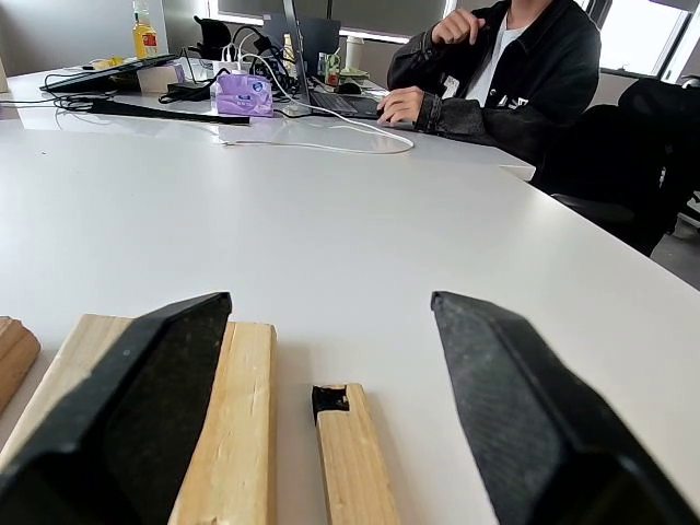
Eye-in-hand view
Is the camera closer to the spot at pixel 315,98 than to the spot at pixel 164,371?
No.
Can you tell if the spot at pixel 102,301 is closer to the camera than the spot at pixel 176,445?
No.
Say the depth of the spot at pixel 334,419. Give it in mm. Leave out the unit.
138
